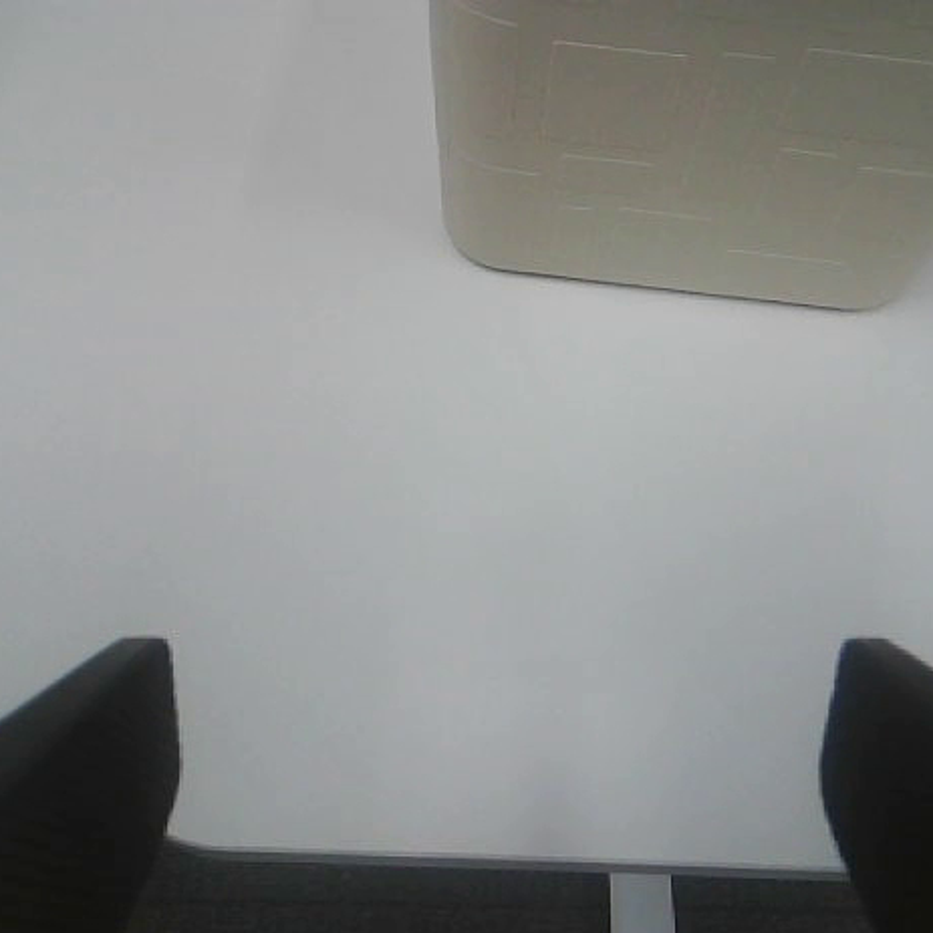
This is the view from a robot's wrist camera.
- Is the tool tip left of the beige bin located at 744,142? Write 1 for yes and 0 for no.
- 1
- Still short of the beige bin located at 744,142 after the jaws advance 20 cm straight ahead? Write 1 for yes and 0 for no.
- 1
